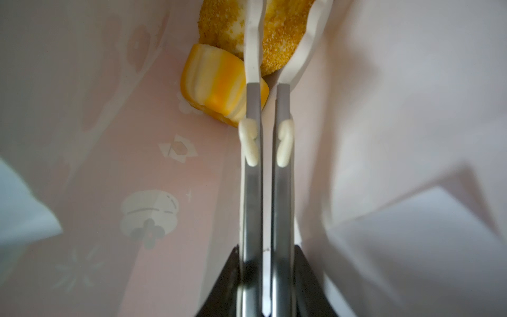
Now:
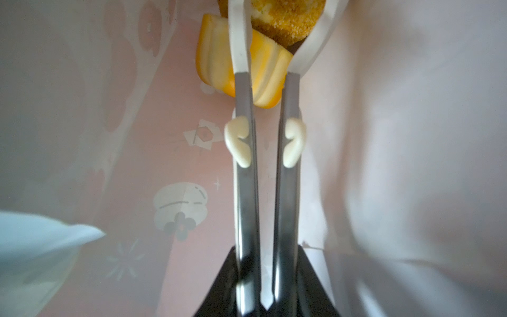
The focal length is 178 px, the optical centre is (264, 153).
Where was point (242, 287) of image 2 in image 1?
moved
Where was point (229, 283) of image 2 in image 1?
on the gripper
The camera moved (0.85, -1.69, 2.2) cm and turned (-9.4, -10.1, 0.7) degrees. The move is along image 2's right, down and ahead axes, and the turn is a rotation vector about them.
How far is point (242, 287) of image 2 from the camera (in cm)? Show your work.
Match in image 1: it moved, so can't triangulate
Depth ≈ 7.1 cm
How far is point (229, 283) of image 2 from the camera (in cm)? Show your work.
Match in image 1: it moves with the camera, so can't triangulate
Depth ≈ 6.8 cm
